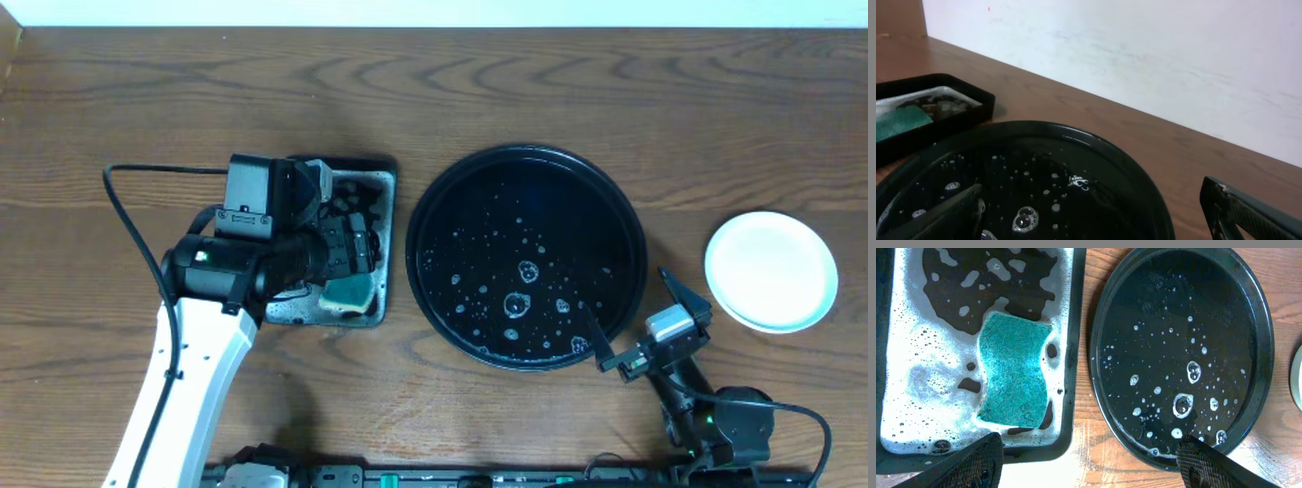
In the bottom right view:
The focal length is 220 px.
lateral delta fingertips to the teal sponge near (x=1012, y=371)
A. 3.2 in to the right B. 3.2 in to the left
B
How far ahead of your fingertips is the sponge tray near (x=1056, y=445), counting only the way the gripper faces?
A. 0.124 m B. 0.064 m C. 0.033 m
A
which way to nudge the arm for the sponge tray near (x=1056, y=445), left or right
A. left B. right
A
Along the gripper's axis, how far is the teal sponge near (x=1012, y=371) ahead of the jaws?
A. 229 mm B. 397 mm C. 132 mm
C
